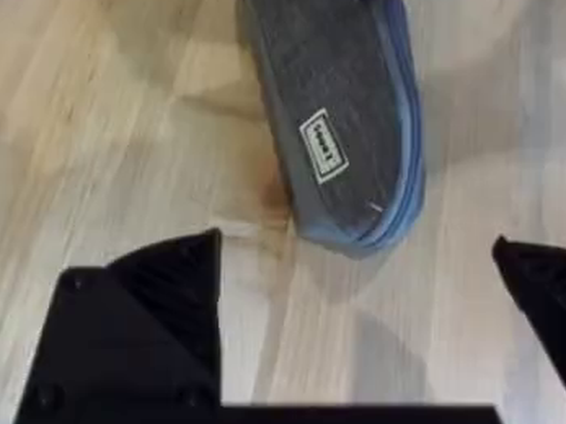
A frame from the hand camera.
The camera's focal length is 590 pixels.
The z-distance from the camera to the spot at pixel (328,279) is 13.8 in.
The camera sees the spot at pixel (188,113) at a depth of 14.5 in.
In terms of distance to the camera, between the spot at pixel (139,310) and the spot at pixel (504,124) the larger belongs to the spot at pixel (504,124).
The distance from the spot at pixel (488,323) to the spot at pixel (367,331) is 2.8 in.
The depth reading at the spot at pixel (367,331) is 13.6 in.
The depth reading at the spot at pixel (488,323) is 14.1 in.
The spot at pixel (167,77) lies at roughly 14.7 in from the camera.
